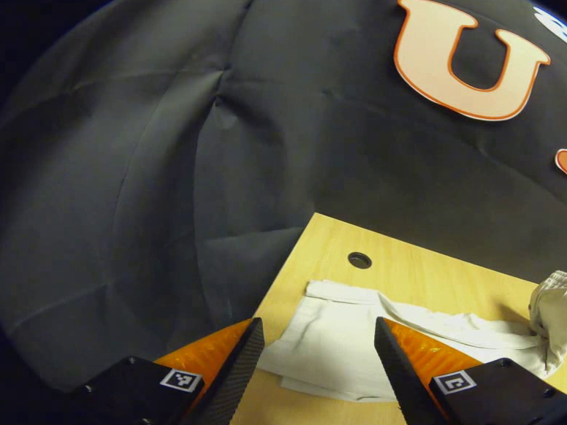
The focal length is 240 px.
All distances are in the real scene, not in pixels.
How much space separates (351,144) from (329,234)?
24.7 cm

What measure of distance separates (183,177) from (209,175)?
56mm

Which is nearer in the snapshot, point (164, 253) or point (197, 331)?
point (164, 253)

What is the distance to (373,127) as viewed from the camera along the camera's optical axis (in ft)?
1.36

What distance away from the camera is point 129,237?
1.167ft

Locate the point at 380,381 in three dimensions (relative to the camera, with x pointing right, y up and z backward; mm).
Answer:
(122, -267, -221)

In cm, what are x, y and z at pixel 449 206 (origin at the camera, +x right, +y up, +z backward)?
(36.9, 2.1, -42.8)

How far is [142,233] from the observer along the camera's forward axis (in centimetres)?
37.9

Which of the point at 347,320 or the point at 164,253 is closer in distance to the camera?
the point at 347,320

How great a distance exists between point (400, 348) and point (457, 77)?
48.2cm

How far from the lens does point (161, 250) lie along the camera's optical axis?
0.43 meters

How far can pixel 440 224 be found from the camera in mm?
468

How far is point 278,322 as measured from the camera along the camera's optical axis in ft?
1.03

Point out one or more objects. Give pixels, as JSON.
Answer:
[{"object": "waist", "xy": [553, 308]}]

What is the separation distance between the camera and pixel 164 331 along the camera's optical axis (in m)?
0.48

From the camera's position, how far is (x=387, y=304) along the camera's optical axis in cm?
33.4

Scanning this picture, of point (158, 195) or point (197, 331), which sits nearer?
point (158, 195)

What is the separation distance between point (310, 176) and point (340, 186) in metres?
0.07
